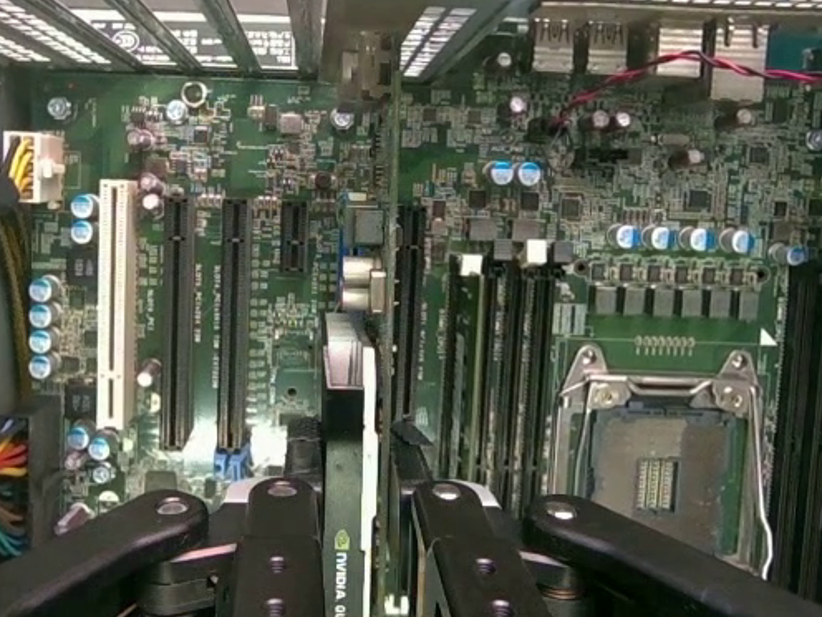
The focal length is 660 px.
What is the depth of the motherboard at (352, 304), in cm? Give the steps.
True span ~ 27.0 cm
Endpoints: (37, 287), (785, 329)
Span in the image = sqrt((785 - 37)**2 + (329 - 287)**2) = 749 px
Depth = focal length * true span / span in the image = 660 * 27.0 / 749 = 23.8 cm
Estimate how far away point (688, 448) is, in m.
0.237
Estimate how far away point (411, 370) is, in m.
0.234
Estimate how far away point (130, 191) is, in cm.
22.3
